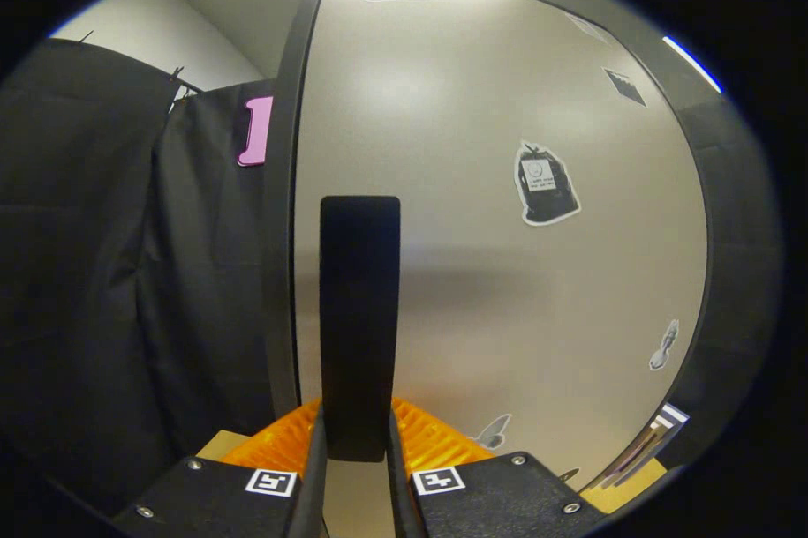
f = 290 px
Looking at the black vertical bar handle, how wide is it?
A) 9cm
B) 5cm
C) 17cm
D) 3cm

D

